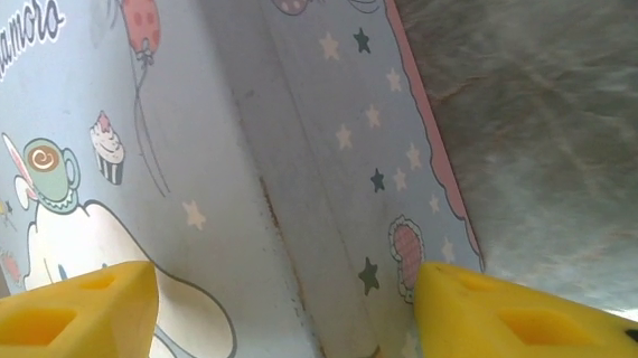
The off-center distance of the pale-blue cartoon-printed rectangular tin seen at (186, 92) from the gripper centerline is 1.7 cm left.
